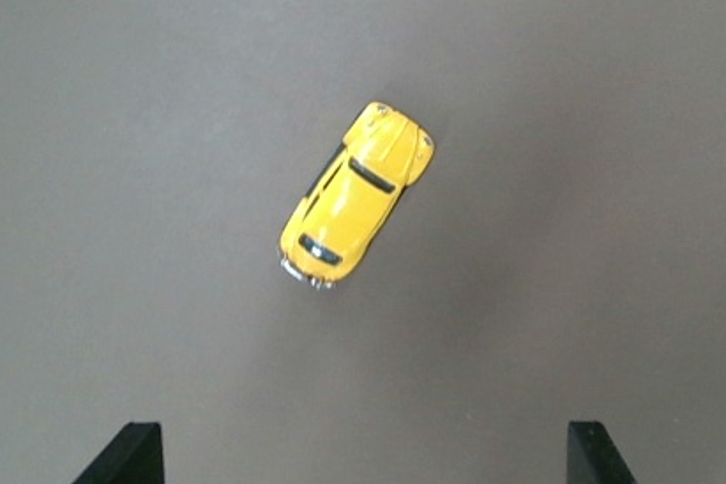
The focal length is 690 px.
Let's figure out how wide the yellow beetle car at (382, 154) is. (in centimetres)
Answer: About 4.5 cm.
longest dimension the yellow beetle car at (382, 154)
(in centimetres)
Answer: About 11.2 cm.
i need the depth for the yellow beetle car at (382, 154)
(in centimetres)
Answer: About 37.9 cm.
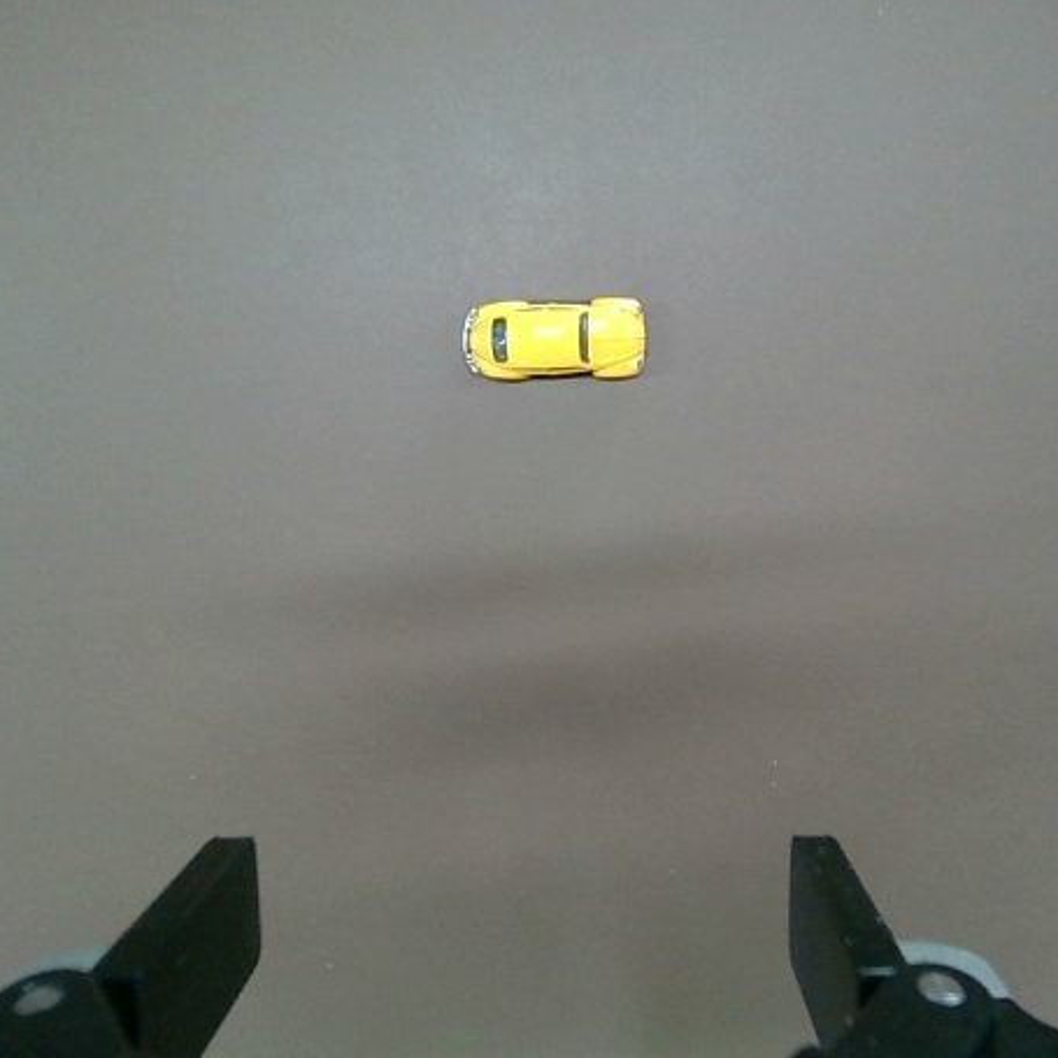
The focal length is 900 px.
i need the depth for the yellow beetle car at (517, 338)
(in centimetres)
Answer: About 53.0 cm.
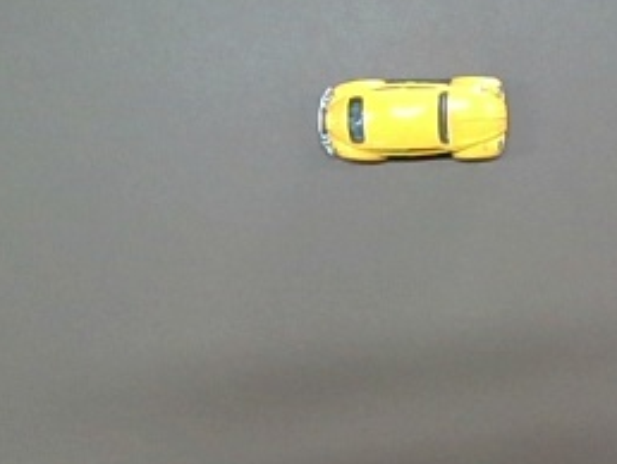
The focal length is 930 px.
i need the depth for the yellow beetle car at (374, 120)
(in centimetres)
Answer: About 52.7 cm.
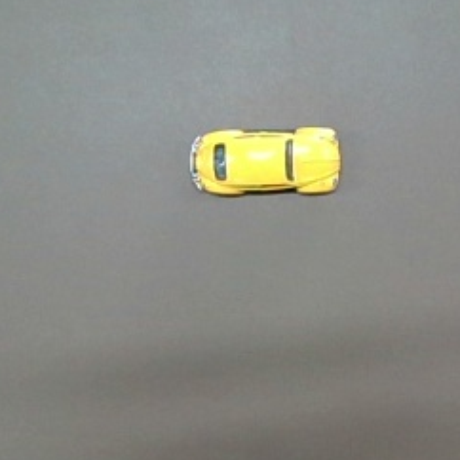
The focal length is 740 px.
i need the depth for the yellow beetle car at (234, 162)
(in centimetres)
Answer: About 52.7 cm.
